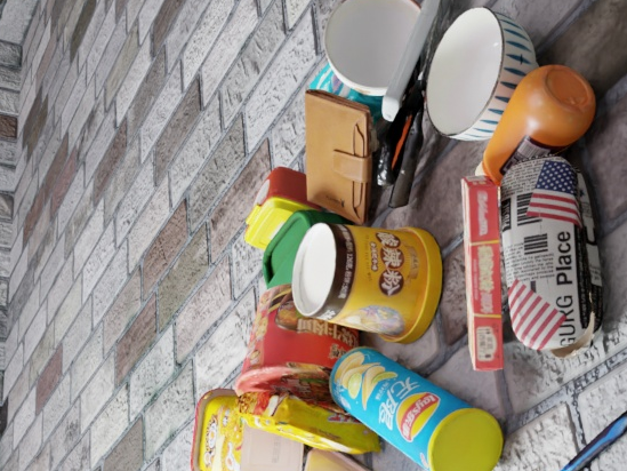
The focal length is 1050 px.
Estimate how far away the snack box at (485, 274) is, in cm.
87.3
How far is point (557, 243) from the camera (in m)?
0.779
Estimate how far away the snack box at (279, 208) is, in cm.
128.7
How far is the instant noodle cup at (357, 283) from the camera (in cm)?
103.8
